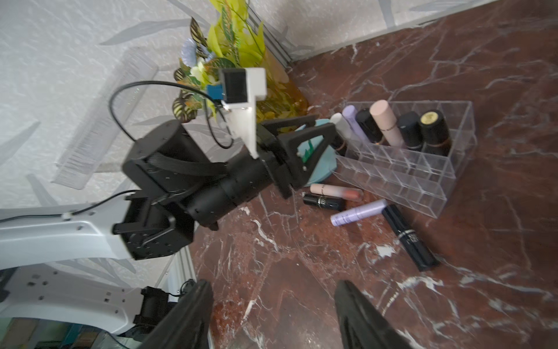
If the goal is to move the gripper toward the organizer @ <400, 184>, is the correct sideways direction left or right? right
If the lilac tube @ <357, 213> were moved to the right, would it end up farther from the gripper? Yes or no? Yes.
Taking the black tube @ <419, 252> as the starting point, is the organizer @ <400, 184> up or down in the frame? up
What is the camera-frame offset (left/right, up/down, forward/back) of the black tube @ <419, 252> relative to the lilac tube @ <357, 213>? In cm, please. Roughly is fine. 4 to the right / 3 down / 7 back
